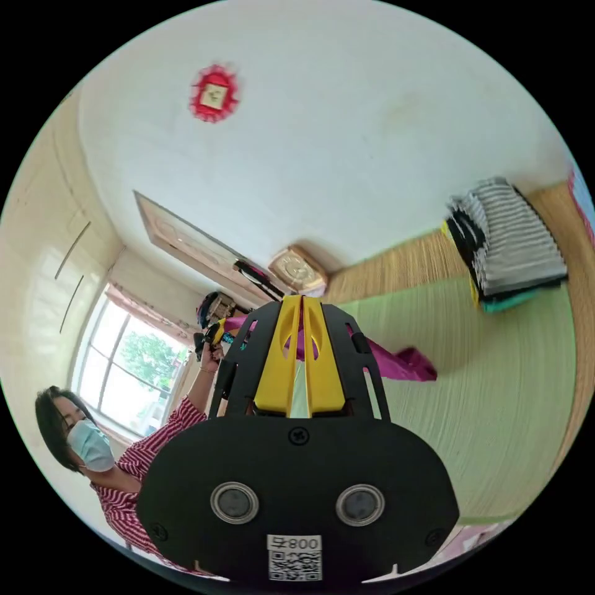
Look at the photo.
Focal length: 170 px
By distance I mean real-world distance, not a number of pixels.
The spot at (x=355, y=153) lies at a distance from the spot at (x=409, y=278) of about 52.2cm.
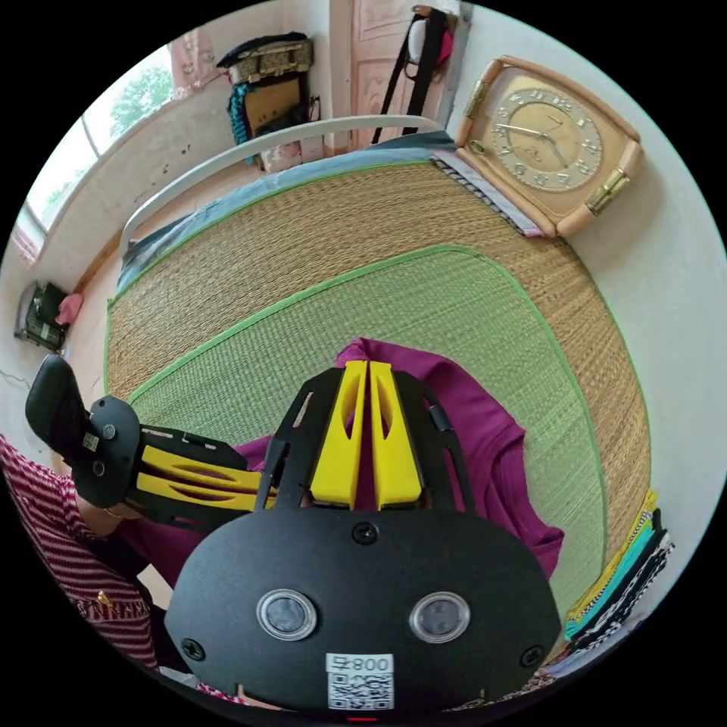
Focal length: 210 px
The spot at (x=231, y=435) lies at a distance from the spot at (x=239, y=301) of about 17.4cm.
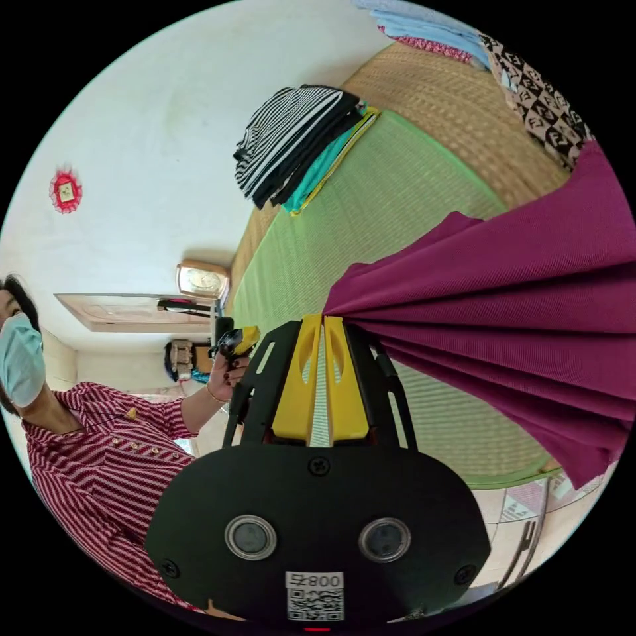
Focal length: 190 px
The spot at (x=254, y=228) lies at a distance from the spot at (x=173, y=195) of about 42.9cm.
